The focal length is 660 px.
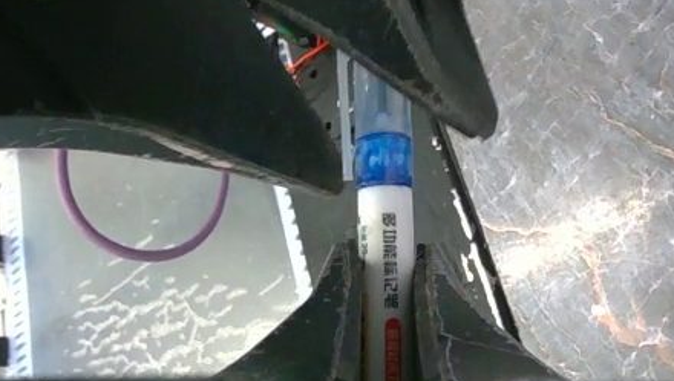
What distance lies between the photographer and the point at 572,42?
32.9 centimetres

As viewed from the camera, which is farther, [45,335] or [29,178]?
[29,178]

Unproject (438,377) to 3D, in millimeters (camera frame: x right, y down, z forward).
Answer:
(12, 22, 77)

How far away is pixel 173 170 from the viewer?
533 millimetres

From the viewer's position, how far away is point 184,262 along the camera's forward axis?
50.7 cm

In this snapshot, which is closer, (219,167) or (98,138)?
(98,138)

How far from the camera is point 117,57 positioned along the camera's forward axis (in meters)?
0.126

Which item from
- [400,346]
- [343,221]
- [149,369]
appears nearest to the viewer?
[400,346]

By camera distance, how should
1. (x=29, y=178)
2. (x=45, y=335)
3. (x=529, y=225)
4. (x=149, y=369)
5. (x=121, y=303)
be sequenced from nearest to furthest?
1. (x=529, y=225)
2. (x=149, y=369)
3. (x=121, y=303)
4. (x=45, y=335)
5. (x=29, y=178)

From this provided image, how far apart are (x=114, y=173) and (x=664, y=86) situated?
1.483 feet

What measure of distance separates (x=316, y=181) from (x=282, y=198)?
0.283m

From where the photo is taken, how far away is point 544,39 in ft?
1.114

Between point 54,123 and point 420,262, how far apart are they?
70 mm

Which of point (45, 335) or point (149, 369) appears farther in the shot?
point (45, 335)

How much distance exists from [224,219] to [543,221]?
0.242 m

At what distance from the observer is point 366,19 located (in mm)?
103

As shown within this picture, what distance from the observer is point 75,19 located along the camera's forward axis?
0.121 m

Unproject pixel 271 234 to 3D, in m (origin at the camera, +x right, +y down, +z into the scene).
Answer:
(-0.042, 0.030, 0.449)

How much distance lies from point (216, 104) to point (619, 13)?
0.247 metres

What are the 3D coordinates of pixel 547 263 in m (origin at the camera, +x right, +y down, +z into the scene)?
(0.105, 0.037, 0.321)

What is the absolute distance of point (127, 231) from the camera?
562 mm

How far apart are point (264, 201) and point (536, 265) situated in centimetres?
20.3

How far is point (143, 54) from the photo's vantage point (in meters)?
0.131
